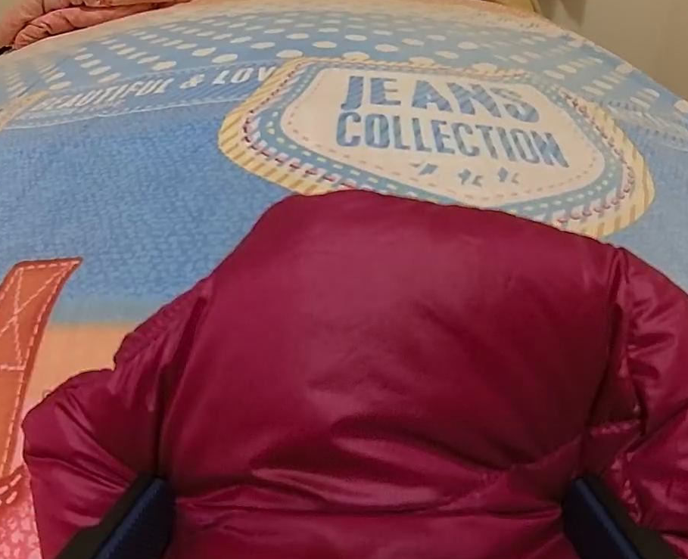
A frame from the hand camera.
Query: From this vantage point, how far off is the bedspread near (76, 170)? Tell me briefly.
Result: Maybe 0.293 m.
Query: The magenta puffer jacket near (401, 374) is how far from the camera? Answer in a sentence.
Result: The depth is 0.106 m.
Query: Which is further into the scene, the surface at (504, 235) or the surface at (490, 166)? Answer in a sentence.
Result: I'd go with the surface at (490, 166).
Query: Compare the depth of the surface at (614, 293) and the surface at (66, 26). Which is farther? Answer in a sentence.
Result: That's the surface at (66, 26).
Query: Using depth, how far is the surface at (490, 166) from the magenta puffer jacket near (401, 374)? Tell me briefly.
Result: Best guess: 0.237 m.
